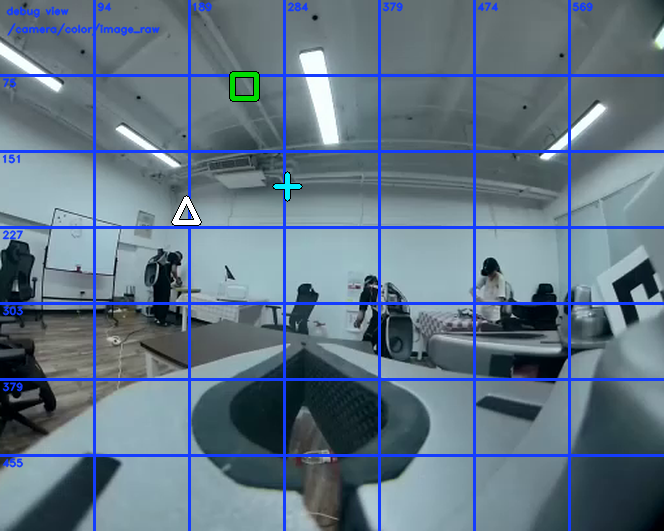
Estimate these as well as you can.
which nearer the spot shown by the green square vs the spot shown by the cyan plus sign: the spot shown by the green square
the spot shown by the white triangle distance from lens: 11.8 ft
